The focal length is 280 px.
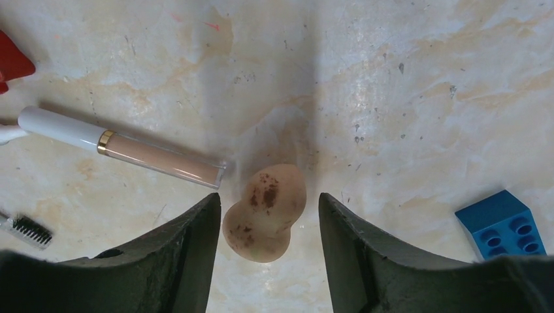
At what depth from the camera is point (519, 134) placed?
151mm

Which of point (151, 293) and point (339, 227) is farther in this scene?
point (339, 227)

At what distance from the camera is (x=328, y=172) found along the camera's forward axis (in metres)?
0.165

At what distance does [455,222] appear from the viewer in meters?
0.180

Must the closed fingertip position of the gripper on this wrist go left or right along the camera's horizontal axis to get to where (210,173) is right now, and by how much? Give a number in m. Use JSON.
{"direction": "left", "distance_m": 0.033}

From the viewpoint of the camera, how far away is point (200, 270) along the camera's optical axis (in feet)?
0.343

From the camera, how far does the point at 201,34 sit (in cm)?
13.1

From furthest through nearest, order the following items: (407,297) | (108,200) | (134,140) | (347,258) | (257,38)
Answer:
1. (108,200)
2. (134,140)
3. (257,38)
4. (347,258)
5. (407,297)

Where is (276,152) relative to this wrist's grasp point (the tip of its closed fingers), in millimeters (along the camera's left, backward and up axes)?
(-4, -10, 24)

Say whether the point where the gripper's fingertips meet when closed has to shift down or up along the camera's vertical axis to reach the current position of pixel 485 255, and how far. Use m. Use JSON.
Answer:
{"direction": "down", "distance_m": 0.038}

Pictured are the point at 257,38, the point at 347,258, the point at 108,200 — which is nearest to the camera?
the point at 347,258

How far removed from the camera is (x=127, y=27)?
13.0 centimetres

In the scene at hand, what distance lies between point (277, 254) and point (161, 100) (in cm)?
10.1

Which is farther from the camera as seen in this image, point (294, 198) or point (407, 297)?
point (294, 198)

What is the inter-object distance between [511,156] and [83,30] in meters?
0.232

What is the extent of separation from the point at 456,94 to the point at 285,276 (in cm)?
16.1

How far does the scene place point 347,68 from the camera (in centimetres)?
13.7

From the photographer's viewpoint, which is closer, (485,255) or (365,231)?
(365,231)

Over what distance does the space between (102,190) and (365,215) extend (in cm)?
16.5

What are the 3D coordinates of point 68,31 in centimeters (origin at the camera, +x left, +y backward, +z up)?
(9.8, -13.1, 6.0)

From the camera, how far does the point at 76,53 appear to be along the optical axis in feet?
0.444

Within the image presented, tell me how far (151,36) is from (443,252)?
22.1cm

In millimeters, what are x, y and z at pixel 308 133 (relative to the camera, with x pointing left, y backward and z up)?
(-17, -153, 14)

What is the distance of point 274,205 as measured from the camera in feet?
0.450

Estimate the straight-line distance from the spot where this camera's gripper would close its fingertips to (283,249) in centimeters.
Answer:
2.9

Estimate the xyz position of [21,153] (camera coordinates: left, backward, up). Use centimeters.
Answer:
(14.9, -16.2, 0.3)

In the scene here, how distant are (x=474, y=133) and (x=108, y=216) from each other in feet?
0.739
